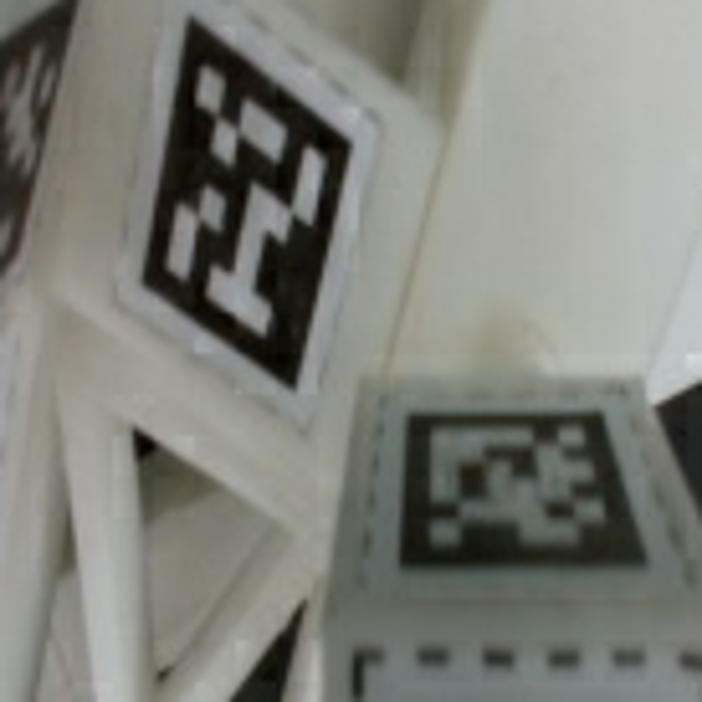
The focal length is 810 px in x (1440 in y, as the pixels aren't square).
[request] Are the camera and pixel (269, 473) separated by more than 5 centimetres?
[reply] yes
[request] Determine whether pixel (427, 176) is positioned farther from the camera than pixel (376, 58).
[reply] no
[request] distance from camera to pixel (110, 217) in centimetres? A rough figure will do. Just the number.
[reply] 10
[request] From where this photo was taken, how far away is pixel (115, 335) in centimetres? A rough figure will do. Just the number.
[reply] 11
